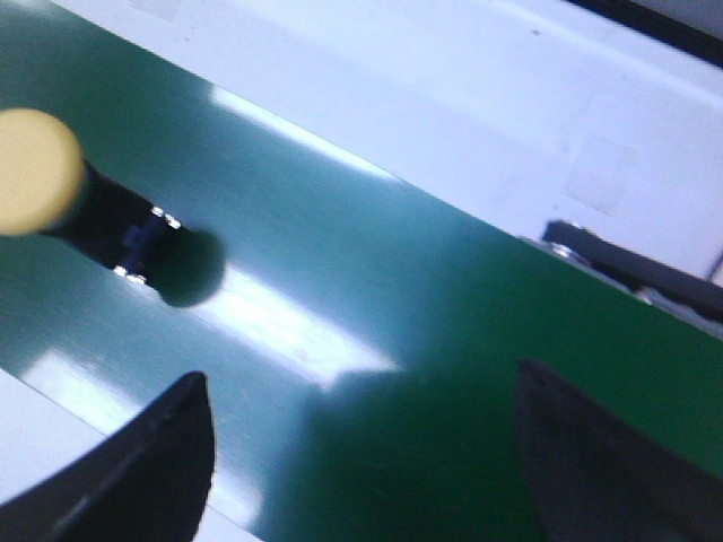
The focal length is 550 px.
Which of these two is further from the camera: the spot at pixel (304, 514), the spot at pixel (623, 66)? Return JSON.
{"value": "spot at pixel (623, 66)"}
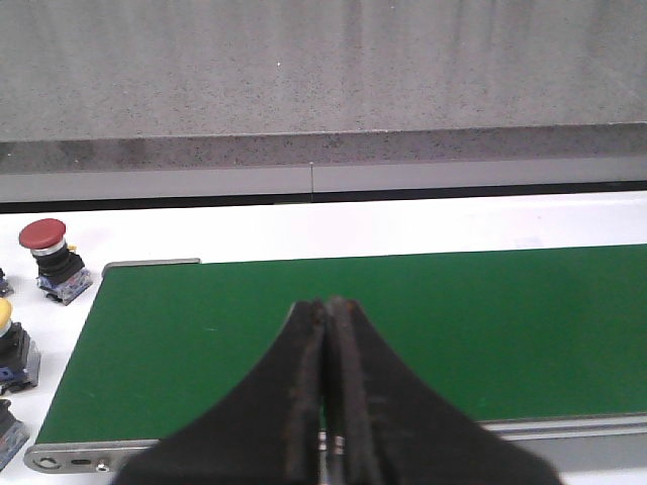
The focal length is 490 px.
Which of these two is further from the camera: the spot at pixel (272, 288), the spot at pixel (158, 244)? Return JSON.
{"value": "spot at pixel (158, 244)"}
